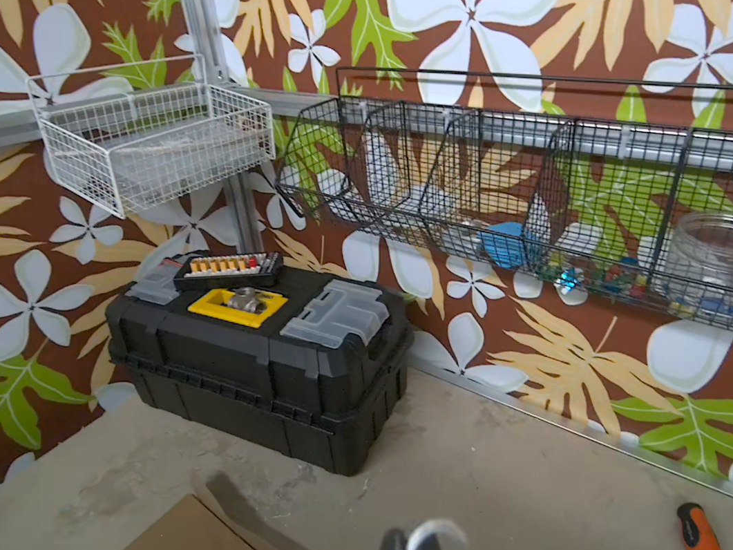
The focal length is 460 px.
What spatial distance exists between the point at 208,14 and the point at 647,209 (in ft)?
2.328

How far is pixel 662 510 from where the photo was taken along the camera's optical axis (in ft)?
1.724

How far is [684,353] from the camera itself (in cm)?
54.2

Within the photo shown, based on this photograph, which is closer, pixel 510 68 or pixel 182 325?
pixel 510 68

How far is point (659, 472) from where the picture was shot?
22.41 inches

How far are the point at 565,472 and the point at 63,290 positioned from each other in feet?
2.470

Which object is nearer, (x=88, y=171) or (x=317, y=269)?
(x=88, y=171)

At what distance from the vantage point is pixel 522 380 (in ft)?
2.339

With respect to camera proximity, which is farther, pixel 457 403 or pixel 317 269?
pixel 317 269

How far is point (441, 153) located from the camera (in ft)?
2.073

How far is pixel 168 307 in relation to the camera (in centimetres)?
65.9

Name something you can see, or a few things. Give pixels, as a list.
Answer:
- string [436,529]

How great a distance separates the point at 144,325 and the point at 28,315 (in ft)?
0.605

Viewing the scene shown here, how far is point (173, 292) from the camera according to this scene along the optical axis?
2.240 feet

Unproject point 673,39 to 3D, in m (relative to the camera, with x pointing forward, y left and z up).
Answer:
(0.427, -0.295, 0.211)

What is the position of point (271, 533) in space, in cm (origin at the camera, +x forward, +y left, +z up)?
(55.9, 11.0, -28.7)

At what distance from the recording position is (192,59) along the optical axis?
0.807 meters

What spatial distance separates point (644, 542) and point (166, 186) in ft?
2.323
